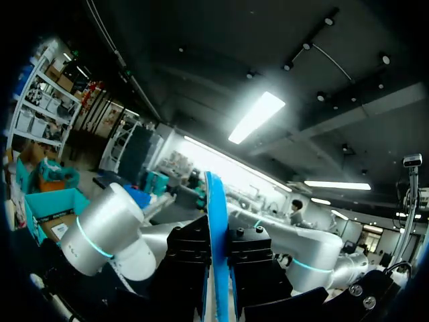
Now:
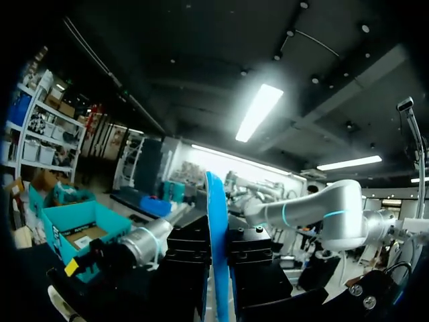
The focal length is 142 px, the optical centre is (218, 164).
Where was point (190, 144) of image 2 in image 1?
[182, 135]
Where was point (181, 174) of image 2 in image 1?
[168, 164]
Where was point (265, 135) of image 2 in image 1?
[258, 141]
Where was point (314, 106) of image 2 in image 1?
[314, 123]
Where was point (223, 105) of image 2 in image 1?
[222, 103]
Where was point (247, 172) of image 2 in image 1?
[233, 174]
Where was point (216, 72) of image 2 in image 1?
[222, 69]
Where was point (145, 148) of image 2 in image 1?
[136, 133]
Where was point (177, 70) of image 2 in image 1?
[184, 60]
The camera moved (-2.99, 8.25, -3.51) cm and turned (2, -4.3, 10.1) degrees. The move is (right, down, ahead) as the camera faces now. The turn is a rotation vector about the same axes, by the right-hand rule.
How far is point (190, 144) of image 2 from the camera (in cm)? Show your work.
Same point in image 1: (182, 135)
Lens distortion: small
With the camera's turn undone = (182, 135) rotated by (-2, 4.3, -10.1) degrees = (189, 146)
Shift in y = 146 - 144 = 2 px, too small to triangulate
Estimated depth: about 552.0 cm
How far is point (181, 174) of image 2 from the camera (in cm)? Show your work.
Same point in image 1: (168, 164)
Lens distortion: small
With the camera's turn undone = (168, 164) rotated by (-2, 4.3, -10.1) degrees = (181, 177)
Shift in y = 177 - 174 = 3 px, too small to triangulate
Estimated depth: about 527.2 cm
